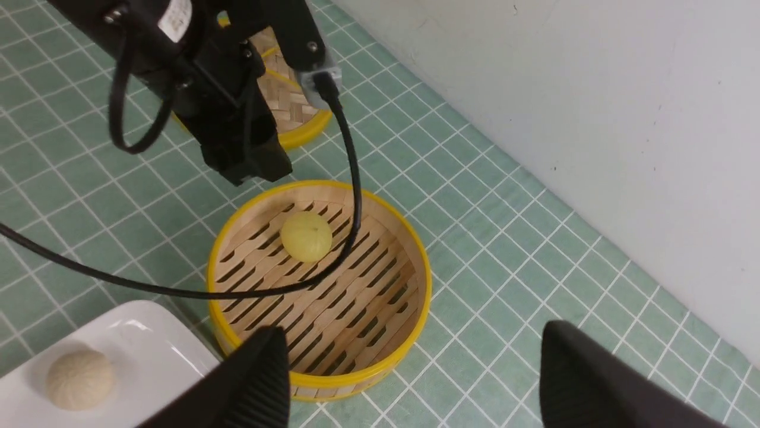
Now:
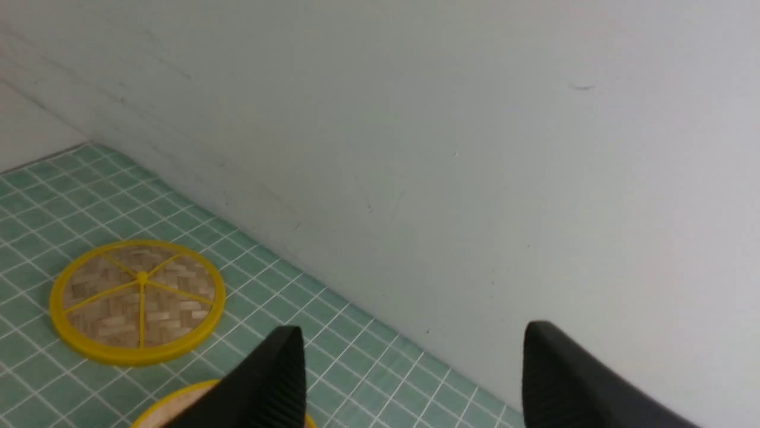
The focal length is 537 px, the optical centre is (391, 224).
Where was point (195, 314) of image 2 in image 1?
[305, 108]
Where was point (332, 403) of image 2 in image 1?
[439, 224]
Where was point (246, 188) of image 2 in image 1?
out of view
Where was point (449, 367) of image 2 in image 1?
[571, 210]
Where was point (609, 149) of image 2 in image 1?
out of view
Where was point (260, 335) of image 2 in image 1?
[371, 143]
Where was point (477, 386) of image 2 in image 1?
[601, 235]
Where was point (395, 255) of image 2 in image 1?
[537, 72]
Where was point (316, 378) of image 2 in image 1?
[425, 196]
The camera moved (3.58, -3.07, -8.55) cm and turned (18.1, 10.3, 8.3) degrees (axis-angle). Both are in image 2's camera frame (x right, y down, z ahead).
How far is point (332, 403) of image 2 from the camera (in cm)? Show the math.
In image 1: (439, 224)
Lens distortion: small
With the camera's turn undone = (439, 224) rotated by (-18.1, -10.3, -8.3) degrees = (354, 399)
Disparity in x = 354 - 332 = 22 px
Pixels from centre = 354 - 391 = -37 px
Depth = (focal length * move right - pixels from centre * move ahead) / disparity = (537 * 3.58 - (-37) * (-8.55)) / 22 = (1922.46 - 316.35) / 22 = 1606.11 / 22 = 73.0 cm
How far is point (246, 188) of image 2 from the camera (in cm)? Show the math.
In image 1: out of view, so can't triangulate
Depth: about 91.4 cm
